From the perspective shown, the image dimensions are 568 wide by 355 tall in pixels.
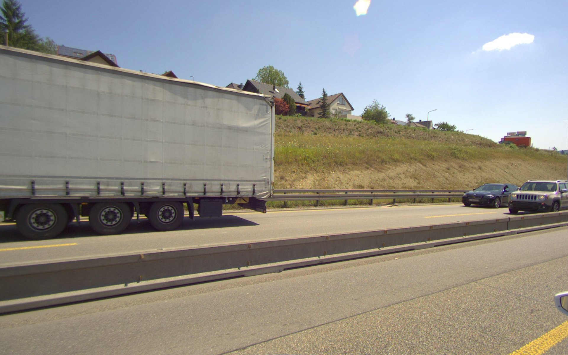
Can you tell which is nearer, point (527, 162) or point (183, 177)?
point (183, 177)

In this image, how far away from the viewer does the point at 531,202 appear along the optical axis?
1392cm

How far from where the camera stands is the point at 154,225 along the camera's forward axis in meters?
8.20

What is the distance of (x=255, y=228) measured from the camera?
27.6ft

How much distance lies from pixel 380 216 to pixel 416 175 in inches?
751

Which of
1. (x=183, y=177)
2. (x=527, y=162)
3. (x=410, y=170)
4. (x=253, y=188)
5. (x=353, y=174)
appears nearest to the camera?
(x=183, y=177)

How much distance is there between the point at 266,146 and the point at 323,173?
44.2 feet

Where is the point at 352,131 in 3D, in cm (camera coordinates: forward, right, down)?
(4730, 1071, -746)

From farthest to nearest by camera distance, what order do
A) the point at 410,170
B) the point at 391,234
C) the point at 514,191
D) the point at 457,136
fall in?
1. the point at 457,136
2. the point at 410,170
3. the point at 514,191
4. the point at 391,234

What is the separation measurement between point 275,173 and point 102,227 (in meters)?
5.06

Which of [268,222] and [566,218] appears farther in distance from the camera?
[566,218]

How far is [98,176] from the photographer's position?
701 cm

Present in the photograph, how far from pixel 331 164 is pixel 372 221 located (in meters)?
14.2

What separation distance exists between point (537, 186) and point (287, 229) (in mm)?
15669

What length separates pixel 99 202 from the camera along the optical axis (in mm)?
7316

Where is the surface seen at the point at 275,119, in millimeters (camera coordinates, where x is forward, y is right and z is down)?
(9402, -357, -1852)

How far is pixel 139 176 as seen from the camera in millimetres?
7462

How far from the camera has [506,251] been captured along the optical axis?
622cm

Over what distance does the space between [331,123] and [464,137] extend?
115ft

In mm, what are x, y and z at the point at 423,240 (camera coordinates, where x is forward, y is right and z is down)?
(6620, 3120, 1338)

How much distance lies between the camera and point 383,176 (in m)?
25.3

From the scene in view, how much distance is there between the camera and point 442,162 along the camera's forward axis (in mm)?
34264

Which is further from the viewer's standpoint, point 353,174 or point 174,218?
point 353,174
